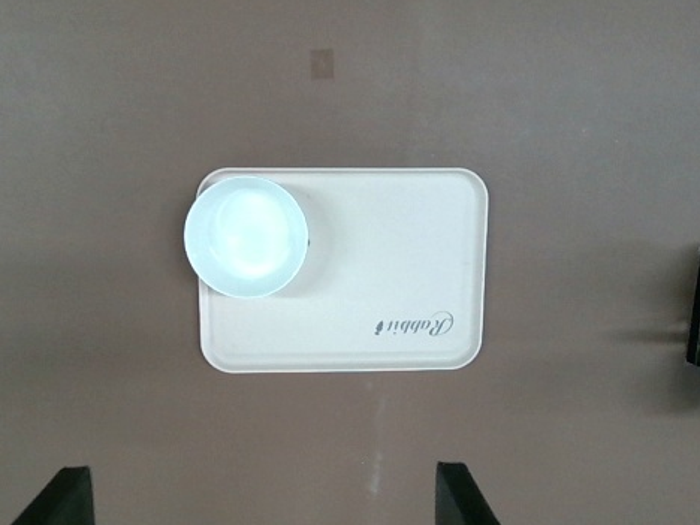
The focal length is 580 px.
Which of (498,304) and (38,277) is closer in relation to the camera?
(38,277)

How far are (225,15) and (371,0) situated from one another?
148 millimetres

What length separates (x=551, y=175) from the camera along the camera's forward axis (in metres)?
0.636

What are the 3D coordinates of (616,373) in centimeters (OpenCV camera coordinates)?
(30.2, 12.6, 68.2)

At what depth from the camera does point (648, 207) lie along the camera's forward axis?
2.150ft

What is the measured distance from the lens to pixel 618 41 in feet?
2.038

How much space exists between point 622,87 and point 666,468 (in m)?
0.442

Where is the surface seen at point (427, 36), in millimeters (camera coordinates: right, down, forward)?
(78, -231, 596)

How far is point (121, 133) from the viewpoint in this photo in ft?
1.882

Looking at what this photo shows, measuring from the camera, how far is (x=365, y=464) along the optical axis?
0.662 m

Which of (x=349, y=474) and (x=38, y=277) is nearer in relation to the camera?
(x=38, y=277)

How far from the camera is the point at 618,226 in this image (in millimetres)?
655

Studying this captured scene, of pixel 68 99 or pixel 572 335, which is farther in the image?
pixel 572 335

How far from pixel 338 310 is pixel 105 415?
0.281 metres

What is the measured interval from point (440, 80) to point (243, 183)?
9.07 inches

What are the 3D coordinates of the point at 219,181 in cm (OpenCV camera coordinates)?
(-12.5, -7.7, 54.6)

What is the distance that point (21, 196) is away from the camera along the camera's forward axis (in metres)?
0.571

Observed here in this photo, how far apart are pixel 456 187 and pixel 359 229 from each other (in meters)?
0.112

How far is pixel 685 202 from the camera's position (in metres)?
0.659

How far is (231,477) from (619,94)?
0.593 metres

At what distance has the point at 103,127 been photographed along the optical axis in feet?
1.871
